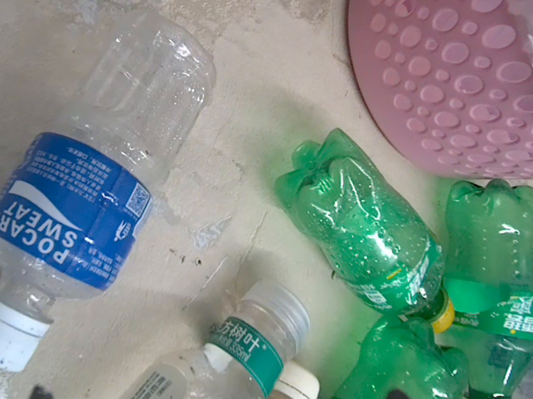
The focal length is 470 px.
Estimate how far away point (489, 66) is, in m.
0.259
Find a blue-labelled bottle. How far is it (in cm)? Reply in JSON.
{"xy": [66, 216], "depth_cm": 18.9}
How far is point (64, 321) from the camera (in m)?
0.244
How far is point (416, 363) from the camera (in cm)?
27.8
